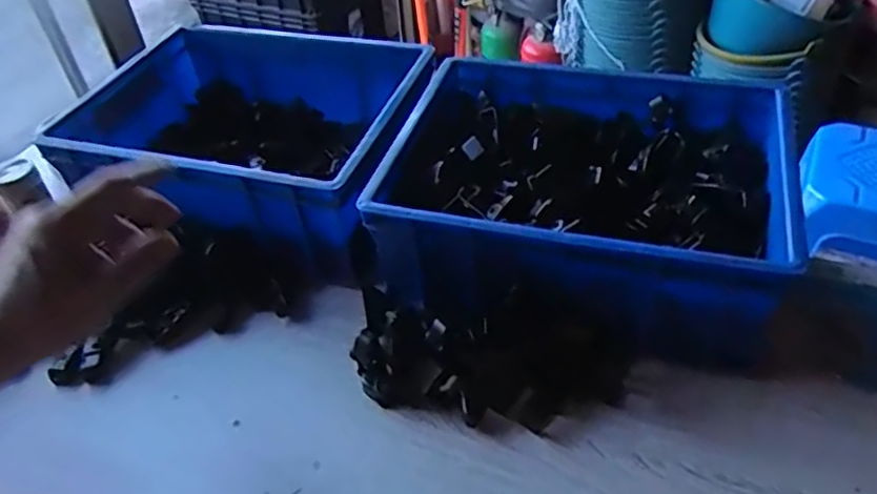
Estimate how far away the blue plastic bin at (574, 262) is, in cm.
64.0
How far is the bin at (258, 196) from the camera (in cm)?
73.8
